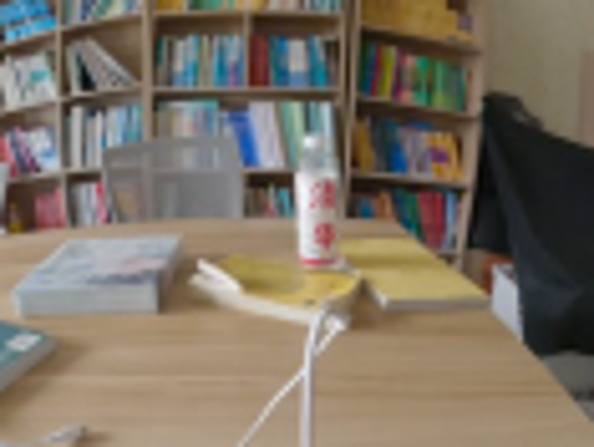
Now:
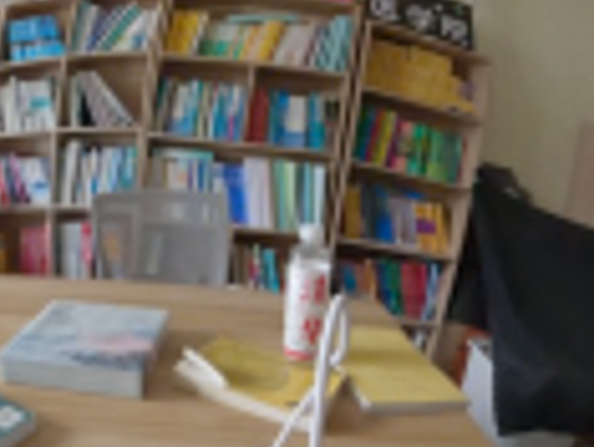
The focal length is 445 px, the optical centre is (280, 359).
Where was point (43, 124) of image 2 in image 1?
[44, 94]
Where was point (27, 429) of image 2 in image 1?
[45, 349]
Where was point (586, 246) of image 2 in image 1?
out of view
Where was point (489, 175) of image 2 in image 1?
[497, 103]
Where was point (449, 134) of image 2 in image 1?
[452, 65]
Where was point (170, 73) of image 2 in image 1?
[165, 31]
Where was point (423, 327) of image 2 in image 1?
[446, 256]
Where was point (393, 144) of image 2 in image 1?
[397, 78]
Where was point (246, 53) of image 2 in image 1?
[239, 3]
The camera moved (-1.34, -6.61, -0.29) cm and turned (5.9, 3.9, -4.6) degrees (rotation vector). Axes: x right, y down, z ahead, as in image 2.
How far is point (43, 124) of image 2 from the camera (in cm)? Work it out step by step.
Same point in image 1: (44, 94)
Lens distortion: too large to triangulate
Depth: about 151.3 cm
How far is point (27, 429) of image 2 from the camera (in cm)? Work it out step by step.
Same point in image 1: (45, 349)
Lens distortion: too large to triangulate
Depth: about 44.1 cm
